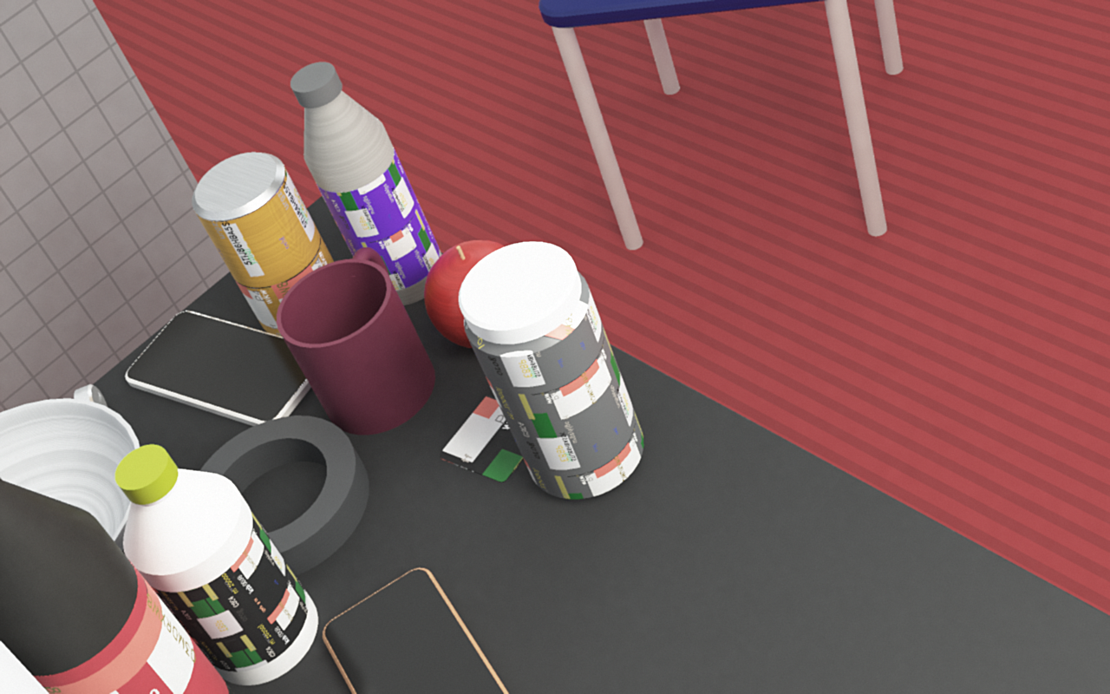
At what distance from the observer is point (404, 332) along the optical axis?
101.4cm

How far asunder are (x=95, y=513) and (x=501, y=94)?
1938mm

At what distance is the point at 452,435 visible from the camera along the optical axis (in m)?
1.019

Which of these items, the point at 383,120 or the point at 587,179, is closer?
the point at 587,179

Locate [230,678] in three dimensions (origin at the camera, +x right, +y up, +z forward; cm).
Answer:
(-18.8, -19.2, 92.8)

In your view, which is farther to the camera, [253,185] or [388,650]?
[253,185]

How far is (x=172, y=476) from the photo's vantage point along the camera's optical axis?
0.840 m

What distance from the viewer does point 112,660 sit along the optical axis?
2.565ft

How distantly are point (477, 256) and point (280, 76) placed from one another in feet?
7.281

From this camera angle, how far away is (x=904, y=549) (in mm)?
867

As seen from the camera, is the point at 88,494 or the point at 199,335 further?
the point at 199,335

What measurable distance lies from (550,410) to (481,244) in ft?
0.614

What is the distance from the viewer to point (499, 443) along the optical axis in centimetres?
100.2

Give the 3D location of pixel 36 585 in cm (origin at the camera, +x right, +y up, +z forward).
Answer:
(-24.0, -11.0, 74.2)

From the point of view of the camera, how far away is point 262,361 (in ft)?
3.628

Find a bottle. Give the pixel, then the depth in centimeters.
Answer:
(214,567), 85.6 centimeters

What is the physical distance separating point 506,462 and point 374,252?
17.8 centimetres

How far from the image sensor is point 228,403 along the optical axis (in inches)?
42.74
